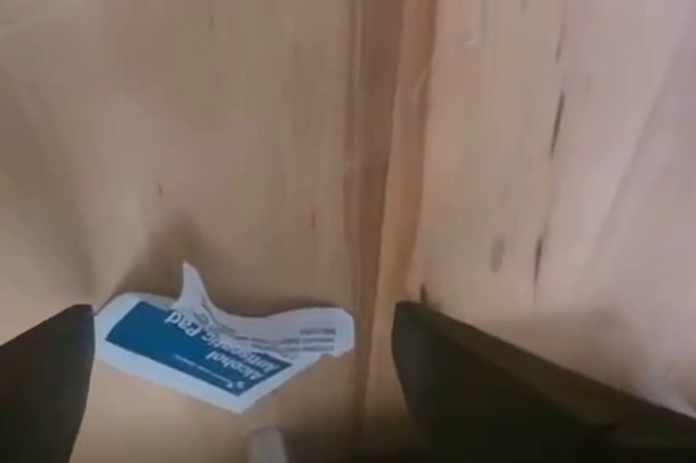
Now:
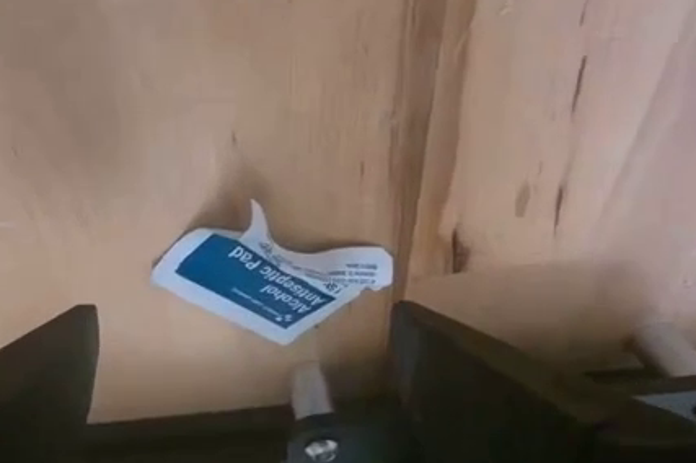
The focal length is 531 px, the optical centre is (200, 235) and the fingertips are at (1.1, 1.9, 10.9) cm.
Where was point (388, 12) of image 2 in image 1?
[332, 43]
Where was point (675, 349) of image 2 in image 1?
[669, 403]
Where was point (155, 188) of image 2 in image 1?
[71, 249]
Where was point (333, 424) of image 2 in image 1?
out of view
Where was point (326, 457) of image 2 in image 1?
out of view
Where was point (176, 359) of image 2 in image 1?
[117, 429]
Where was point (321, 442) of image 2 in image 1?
out of view
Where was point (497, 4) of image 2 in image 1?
[460, 35]
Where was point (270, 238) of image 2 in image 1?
[208, 304]
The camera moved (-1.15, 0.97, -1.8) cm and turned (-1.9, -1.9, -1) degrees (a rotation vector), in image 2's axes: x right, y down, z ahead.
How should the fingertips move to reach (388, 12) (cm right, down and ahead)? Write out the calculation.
In image 1: (332, 43)
Lens distortion: small
Corrected for the turn = (332, 43) rotated by (1.9, 1.9, 1) degrees = (356, 24)
Disparity in x = 356 - 388 = -32 px
Pixels from centre = 356 - 200 = 156 px
Depth = (focal length * move right - pixels from centre * move ahead) / disparity = (531 * (-1.15) - 156 * (-1.8)) / (-32) = (-610.65 - (-280.8)) / (-32) = -329.85 / (-32) = 10.3 cm
Right of the camera = (x - centre x) * depth / focal length = (388 - 200) * 10.3 / 531 = 3.6 cm
Down from the camera = (y - centre y) * depth / focal length = (12 - 235) * 10.3 / 531 = -4.3 cm
From the fingertips = (right, down, depth) - fingertips = (3.6, -4.3, 10.3) - (1.1, 1.9, 10.9) = (2.5, -6.2, -0.6) cm
Between the fingers? no
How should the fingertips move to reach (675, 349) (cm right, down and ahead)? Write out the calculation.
In image 1: (669, 403)
Lens distortion: small
Corrected for the turn = (669, 403) rotated by (1.9, 1.9, 1) degrees = (693, 397)
Disparity in y = 397 - 349 = 48 px
Pixels from centre = 397 - 235 = 162 px
Depth = (focal length * move down - pixels from centre * move ahead) / disparity = (531 * 0.97 - 162 * (-1.8)) / 48 = (515.07 - (-291.6)) / 48 = 806.67 / 48 = 16.8 cm
Right of the camera: about 15.3 cm
Down from the camera: about 3.7 cm
From the fingertips = (right, down, depth) - fingertips = (15.3, 3.7, 16.8) - (1.1, 1.9, 10.9) = (14.2, 1.8, 5.9) cm
Between the fingers? no
